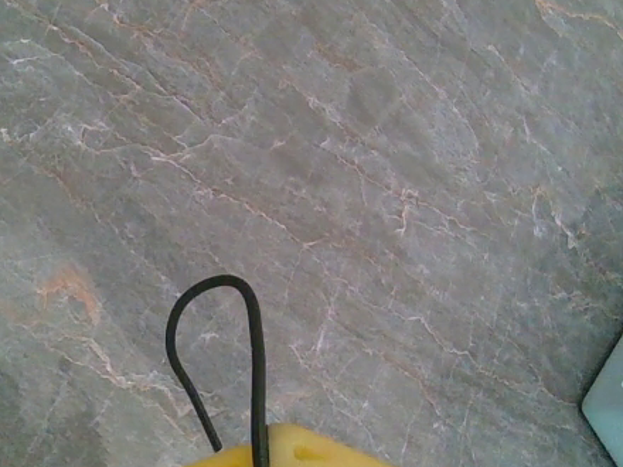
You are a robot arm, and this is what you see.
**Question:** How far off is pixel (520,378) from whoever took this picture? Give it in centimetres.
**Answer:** Somewhere near 25.0cm.

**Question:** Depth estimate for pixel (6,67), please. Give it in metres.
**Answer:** I'd estimate 0.168m.

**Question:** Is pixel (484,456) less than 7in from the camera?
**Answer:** no

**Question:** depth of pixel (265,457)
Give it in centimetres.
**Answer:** It's 7.3cm away.

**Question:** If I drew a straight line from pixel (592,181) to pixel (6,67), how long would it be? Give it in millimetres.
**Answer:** Looks like 295mm.

